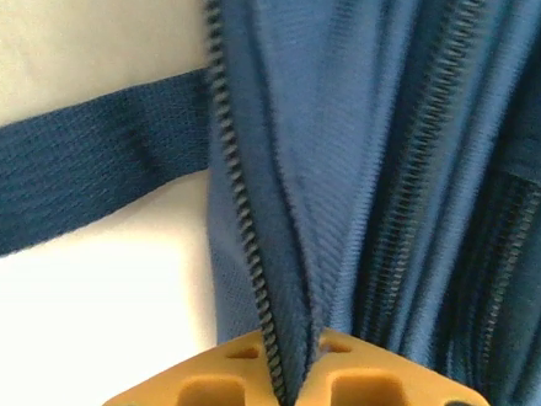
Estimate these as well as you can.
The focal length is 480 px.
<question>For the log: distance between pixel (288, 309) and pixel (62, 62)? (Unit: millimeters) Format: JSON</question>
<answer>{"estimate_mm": 67}</answer>
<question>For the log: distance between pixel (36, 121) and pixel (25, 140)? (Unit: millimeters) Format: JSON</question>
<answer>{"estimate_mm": 4}</answer>
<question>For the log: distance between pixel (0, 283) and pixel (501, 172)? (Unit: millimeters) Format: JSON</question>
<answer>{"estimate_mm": 119}</answer>
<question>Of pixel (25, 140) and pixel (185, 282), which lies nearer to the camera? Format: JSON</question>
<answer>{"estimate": "pixel (25, 140)"}</answer>
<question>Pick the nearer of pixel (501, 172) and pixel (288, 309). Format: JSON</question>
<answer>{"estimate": "pixel (288, 309)"}</answer>
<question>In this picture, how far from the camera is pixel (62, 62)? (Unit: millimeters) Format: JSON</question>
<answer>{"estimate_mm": 96}</answer>
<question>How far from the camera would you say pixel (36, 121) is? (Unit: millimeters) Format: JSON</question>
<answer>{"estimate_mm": 96}</answer>
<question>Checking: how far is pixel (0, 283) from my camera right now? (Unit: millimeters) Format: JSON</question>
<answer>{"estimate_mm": 103}</answer>
